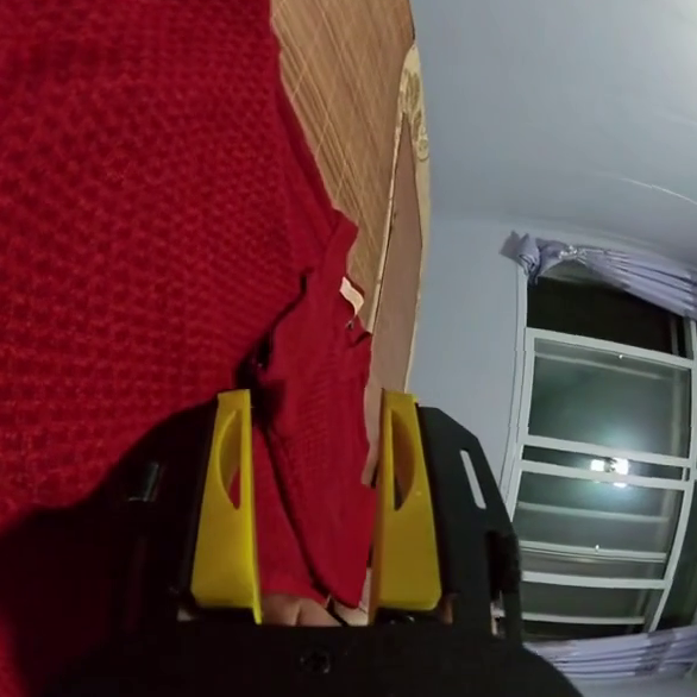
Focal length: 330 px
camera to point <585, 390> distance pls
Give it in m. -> Approximately 2.059 m
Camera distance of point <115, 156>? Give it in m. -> Approximately 0.084 m
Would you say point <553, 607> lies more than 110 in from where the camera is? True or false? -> False
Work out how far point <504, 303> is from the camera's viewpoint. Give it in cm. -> Approximately 226.2 cm
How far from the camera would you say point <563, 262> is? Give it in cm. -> Approximately 226.5 cm
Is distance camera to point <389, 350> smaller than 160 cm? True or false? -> True
